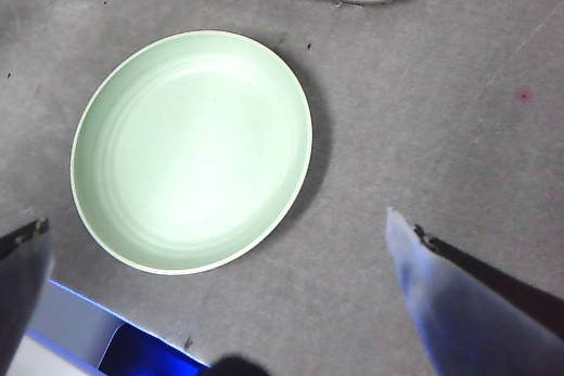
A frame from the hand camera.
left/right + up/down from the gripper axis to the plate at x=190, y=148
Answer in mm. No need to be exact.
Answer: Left by 28 mm; down by 78 mm.
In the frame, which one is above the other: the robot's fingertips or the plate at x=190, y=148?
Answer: The plate at x=190, y=148.
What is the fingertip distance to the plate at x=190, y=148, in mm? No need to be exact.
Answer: 260 mm.
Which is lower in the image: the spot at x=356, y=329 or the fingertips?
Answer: The spot at x=356, y=329.
